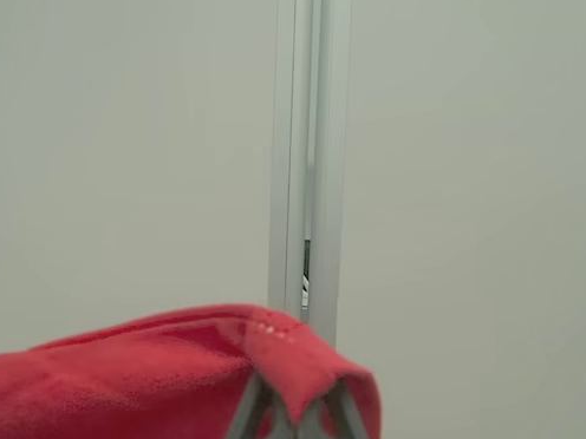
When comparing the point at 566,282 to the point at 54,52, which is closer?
the point at 566,282

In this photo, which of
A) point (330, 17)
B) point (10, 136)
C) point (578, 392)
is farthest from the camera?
point (10, 136)

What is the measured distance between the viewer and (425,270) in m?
0.594

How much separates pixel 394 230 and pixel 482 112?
0.144 metres

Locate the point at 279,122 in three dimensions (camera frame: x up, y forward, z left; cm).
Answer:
(10.0, 63.9, 1.5)

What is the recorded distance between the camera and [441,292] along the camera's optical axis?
23.16 inches

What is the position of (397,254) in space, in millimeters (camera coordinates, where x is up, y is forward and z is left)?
(-37, 603, -107)

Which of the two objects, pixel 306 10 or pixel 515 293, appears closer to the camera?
pixel 515 293

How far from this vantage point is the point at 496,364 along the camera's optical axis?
56.7cm

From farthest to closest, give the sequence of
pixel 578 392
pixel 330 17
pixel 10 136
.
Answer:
pixel 10 136
pixel 330 17
pixel 578 392

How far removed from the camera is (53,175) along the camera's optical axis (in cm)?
68.1

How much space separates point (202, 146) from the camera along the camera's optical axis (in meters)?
0.652

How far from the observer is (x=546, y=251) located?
572 mm

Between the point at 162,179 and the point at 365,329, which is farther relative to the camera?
the point at 162,179

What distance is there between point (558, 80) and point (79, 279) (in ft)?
1.776

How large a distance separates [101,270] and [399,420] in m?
0.367

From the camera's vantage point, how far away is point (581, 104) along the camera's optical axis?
1.914 feet

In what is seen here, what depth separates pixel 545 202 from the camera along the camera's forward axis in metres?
0.579

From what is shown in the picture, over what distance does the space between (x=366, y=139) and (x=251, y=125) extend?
12.3 centimetres

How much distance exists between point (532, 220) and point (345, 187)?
0.188 metres

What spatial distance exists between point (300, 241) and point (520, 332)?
0.240 meters

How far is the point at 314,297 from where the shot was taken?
613 mm

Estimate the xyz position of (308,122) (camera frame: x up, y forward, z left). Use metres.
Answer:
(0.100, 0.637, -0.016)
